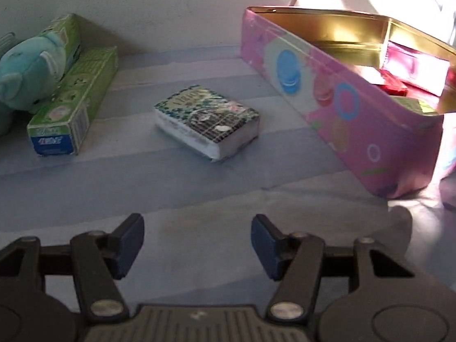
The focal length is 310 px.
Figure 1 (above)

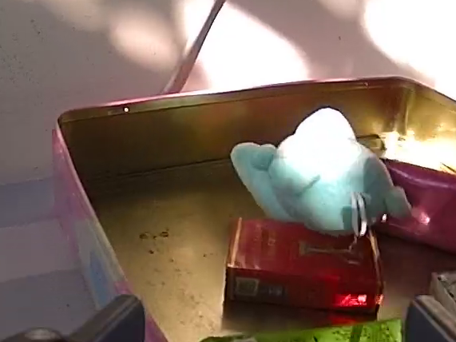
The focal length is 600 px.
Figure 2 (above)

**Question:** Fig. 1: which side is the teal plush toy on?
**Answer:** left

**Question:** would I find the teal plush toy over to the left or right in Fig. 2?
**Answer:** right

